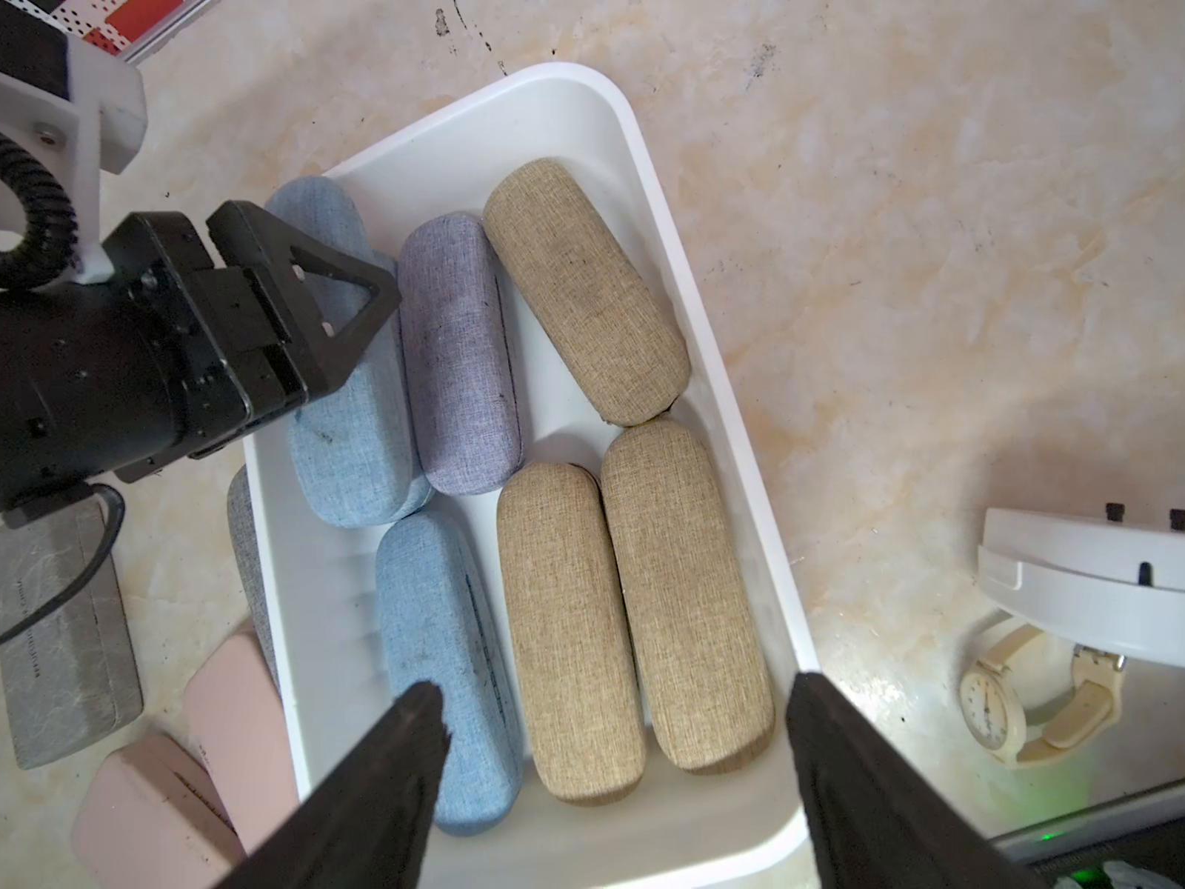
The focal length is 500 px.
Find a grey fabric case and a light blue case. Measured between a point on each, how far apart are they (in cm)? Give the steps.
Grey fabric case: at (452, 319), depth ≈ 29.2 cm
Light blue case: at (438, 621), depth ≈ 27.3 cm
Gap in the image plane ≈ 15.9 cm
Depth gap = 29.2 - 27.3 = 1.9 cm
Straight-line distance = √(gap in the image plane² + depth gap²) = √(15.9² + 1.9²) = 16.0 cm
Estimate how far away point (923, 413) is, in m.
0.268
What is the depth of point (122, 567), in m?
0.384
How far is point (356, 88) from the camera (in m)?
0.393
